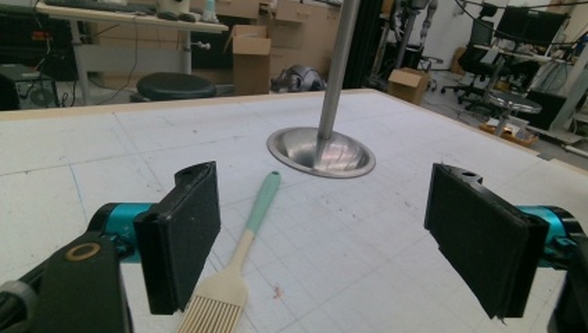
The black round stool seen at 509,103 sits 1983 mm from the camera.
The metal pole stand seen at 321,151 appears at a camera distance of 394 mm.
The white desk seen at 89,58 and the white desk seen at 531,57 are 4042 mm apart.
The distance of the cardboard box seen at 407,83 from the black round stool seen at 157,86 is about 2318 mm.
